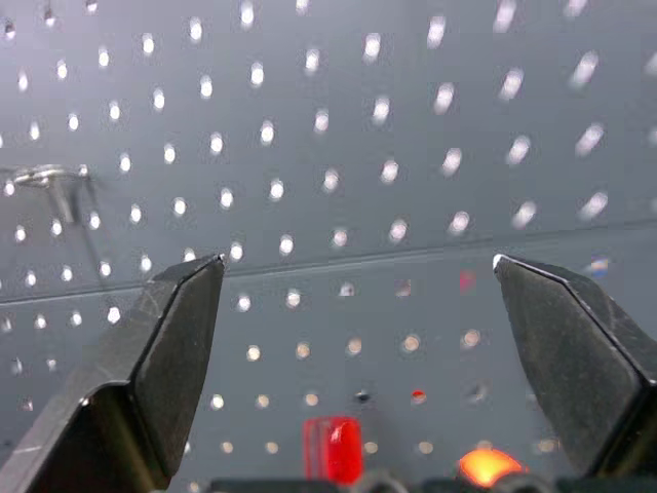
From the viewpoint of this photo, point (410, 304) is 17.5 centimeters away.
Of point (79, 312) and point (397, 226), the one with the larger depth is point (79, 312).
In terms of distance to the camera, between point (97, 316) and point (271, 130) the larger belongs to point (97, 316).
